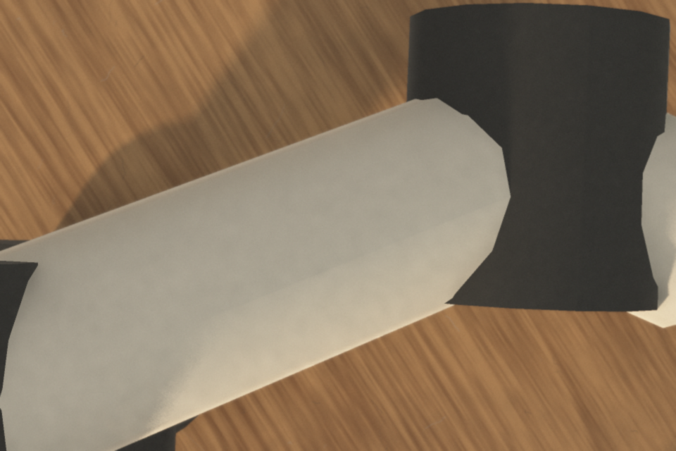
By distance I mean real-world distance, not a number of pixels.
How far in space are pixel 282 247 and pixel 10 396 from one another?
0.317 feet

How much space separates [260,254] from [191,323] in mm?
31

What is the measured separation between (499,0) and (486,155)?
1.145 feet

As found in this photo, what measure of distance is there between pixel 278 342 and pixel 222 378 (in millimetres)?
21

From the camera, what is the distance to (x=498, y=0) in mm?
840

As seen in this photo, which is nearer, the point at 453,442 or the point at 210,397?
the point at 210,397

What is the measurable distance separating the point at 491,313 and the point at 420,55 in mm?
328

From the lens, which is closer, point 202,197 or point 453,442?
point 202,197

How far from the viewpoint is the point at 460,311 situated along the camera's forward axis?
0.841 m

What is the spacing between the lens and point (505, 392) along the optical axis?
0.842m

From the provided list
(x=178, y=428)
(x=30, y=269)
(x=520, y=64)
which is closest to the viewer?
(x=30, y=269)

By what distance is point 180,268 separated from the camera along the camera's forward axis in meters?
0.469

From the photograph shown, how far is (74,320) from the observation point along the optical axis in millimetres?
455

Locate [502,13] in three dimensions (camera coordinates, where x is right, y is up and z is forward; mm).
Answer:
(56, 72, 511)

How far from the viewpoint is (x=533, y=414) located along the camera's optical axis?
0.842 meters

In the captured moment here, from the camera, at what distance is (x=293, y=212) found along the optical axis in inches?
19.12

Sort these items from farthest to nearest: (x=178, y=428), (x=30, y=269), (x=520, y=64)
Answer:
(x=178, y=428) → (x=520, y=64) → (x=30, y=269)

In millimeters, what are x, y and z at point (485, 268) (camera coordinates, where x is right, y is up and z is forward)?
(50, -15, 513)

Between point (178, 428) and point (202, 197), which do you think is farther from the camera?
point (178, 428)

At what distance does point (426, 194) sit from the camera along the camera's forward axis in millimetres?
499

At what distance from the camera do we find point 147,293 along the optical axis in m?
0.464

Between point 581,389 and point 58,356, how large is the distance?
45.1cm

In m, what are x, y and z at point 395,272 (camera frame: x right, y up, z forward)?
(0.019, -0.015, 0.496)
